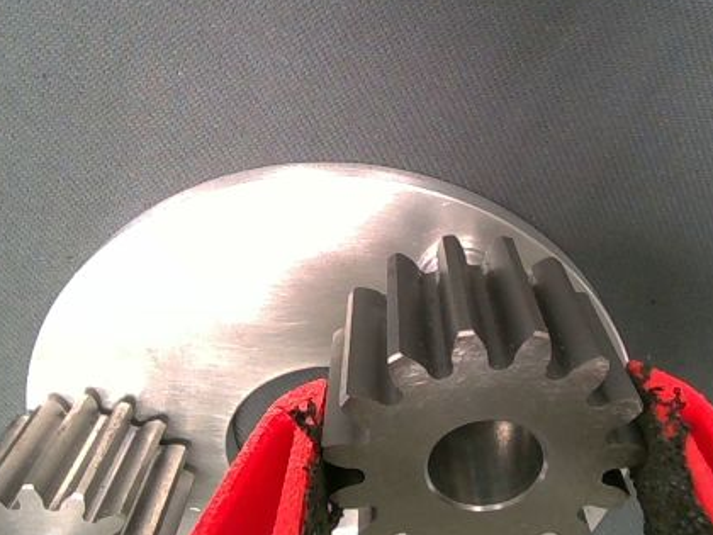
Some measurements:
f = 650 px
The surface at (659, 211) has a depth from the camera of 13 centimeters.
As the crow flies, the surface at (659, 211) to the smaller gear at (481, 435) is 7 centimeters.
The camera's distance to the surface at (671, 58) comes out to 11 centimeters.
